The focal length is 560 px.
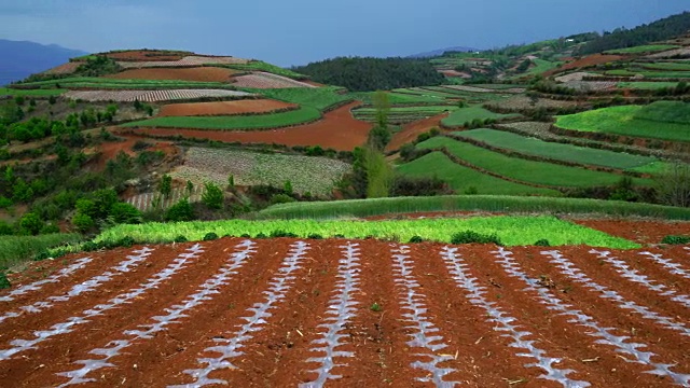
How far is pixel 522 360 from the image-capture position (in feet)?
34.2

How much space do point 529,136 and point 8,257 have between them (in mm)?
52038

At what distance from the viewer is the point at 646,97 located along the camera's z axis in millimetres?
64188

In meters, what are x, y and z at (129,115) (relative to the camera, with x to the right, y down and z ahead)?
(-29.43, -10.70, 76.88)

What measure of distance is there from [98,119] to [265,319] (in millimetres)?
70179

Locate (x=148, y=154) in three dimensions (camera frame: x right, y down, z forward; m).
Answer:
(-20.17, -4.03, 57.59)

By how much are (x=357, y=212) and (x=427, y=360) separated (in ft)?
78.6

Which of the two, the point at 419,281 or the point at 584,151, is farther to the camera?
the point at 584,151

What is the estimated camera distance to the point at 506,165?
168 ft

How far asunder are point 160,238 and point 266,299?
8941 millimetres

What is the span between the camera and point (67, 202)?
47.7 m

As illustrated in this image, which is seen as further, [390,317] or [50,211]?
[50,211]

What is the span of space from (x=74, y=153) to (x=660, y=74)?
7382 centimetres

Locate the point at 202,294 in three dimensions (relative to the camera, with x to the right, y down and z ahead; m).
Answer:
(-3.75, 2.65, 14.74)

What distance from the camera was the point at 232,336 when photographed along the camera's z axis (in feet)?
37.6

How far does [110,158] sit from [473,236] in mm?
49030

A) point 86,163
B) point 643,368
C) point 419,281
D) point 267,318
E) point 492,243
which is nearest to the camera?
point 643,368

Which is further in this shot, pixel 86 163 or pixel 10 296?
pixel 86 163

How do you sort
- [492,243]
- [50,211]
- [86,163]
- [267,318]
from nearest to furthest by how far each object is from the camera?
1. [267,318]
2. [492,243]
3. [50,211]
4. [86,163]

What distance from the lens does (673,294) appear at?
49.0 feet

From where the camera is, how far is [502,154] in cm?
5522

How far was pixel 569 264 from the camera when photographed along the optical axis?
17.9 m

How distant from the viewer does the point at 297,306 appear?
45.1 ft
